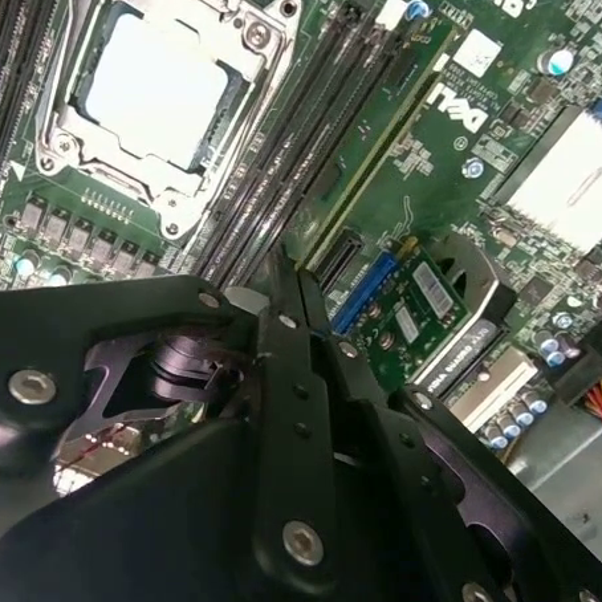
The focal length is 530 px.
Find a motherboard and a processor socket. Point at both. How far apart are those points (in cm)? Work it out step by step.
Motherboard: pixel (460, 158), depth ≈ 20.6 cm
Processor socket: pixel (169, 85), depth ≈ 18.9 cm
Gap in the image plane ≈ 11.4 cm
Depth gap = 20.6 - 18.9 = 1.7 cm
Total distance = √(gap in the image plane² + depth gap²) = √(11.4² + 1.7²) = 11.5 cm
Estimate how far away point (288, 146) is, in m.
0.204
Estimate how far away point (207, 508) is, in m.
0.072
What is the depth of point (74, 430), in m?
0.094
